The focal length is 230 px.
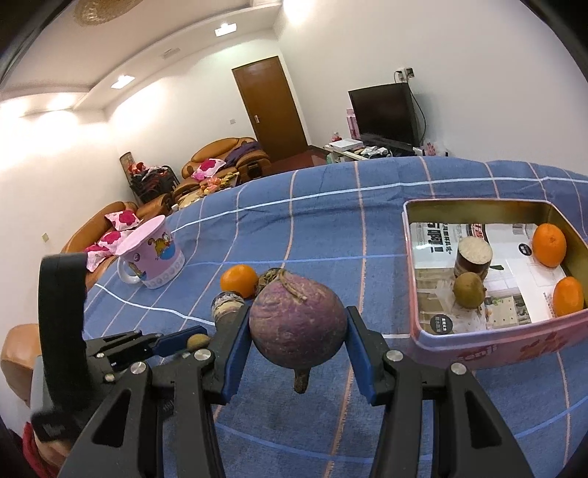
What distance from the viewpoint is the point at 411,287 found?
12.7cm

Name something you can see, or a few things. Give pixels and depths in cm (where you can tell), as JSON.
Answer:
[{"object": "pink tin", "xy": [496, 343]}, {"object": "kiwi", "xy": [468, 290], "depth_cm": 12.8}, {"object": "round purple fruit", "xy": [298, 325], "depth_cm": 8.6}]

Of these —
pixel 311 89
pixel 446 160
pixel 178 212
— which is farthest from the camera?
pixel 311 89

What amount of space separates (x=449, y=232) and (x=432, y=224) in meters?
0.02

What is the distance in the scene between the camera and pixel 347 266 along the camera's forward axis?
8.72 inches

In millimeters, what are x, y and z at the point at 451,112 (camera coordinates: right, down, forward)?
(894, -814, 879)

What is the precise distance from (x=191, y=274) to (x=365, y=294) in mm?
236

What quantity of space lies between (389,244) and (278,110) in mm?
4261

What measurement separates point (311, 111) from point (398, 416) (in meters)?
3.89

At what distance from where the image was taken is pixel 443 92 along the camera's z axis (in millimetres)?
845

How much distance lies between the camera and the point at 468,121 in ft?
2.61

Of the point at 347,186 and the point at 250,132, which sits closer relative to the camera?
the point at 347,186

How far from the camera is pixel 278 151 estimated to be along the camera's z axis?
395.9cm

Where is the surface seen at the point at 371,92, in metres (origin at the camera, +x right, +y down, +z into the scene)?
(0.561, -1.210, 1.309)

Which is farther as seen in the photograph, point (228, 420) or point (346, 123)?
point (346, 123)

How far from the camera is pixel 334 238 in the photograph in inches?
10.08

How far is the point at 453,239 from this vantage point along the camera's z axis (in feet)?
0.63

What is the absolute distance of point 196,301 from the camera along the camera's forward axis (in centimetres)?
24.3
